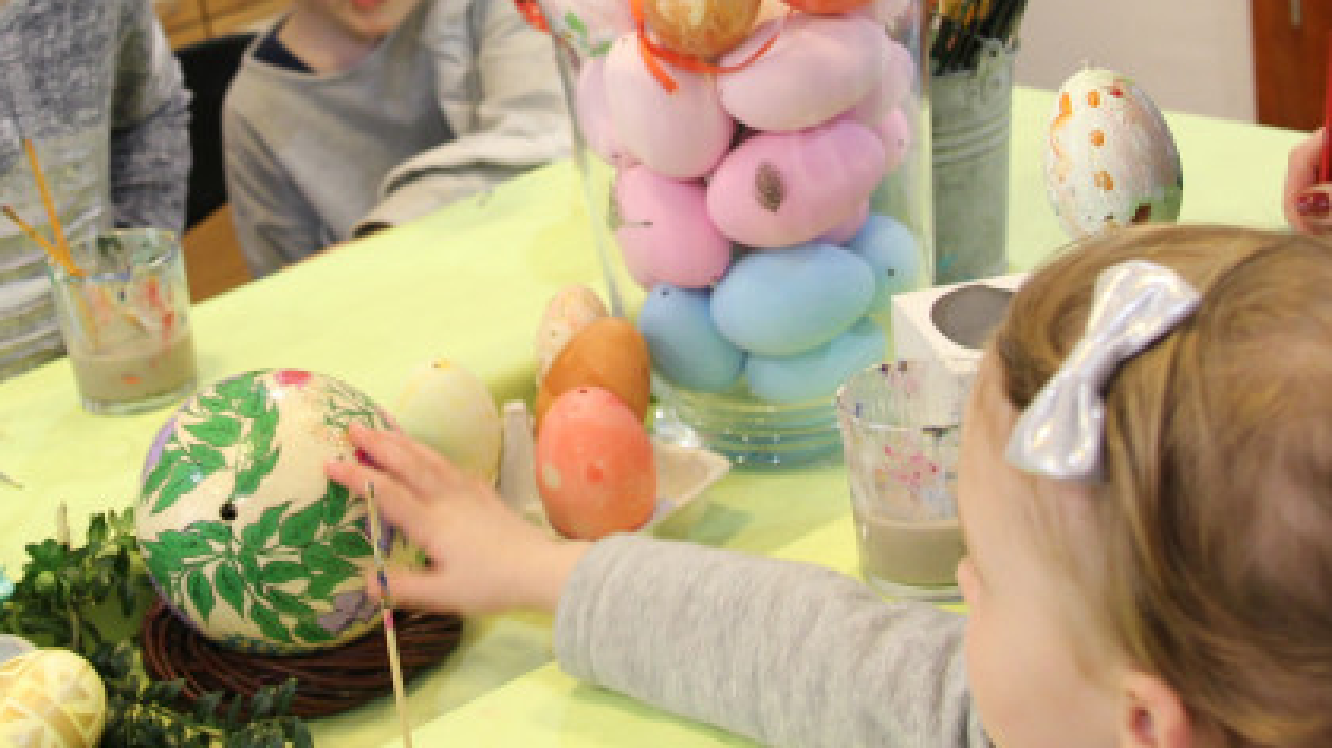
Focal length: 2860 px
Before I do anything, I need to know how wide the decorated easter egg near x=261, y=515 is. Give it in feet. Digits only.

0.4

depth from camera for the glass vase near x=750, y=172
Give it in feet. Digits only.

4.2

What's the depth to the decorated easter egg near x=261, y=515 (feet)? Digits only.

3.9

